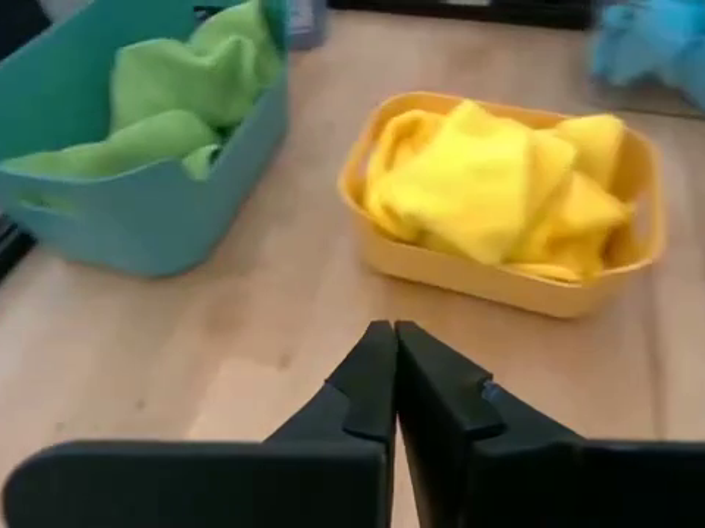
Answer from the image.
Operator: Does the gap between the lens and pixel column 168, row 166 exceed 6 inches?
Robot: yes
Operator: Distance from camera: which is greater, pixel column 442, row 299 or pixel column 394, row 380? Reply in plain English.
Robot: Farther: pixel column 442, row 299
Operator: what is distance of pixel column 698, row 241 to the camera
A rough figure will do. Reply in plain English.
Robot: 15 inches.
